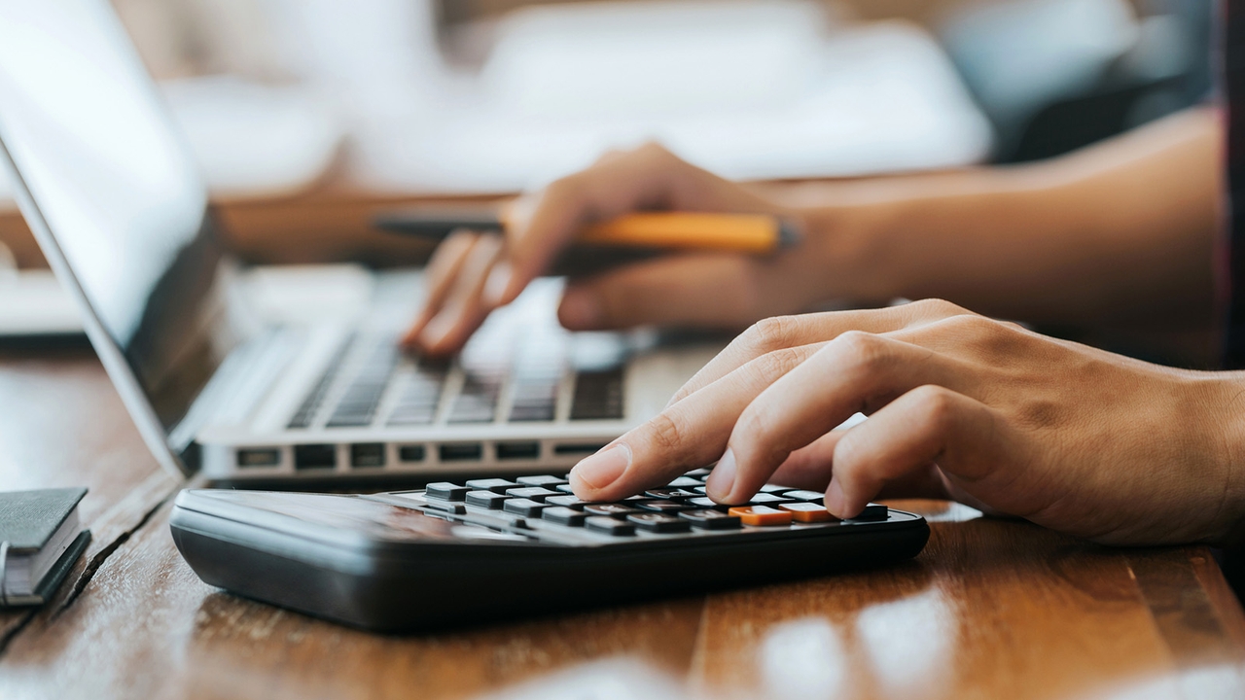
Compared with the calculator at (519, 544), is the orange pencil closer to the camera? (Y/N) N
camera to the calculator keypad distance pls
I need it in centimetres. 32.4 centimeters
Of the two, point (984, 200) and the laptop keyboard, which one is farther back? point (984, 200)
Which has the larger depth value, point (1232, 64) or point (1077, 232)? point (1077, 232)
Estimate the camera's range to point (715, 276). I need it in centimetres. 52.5 centimeters
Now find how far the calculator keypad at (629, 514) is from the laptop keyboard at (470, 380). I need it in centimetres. 13.4 centimeters
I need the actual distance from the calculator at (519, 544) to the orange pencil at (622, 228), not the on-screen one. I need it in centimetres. 23.2 centimeters
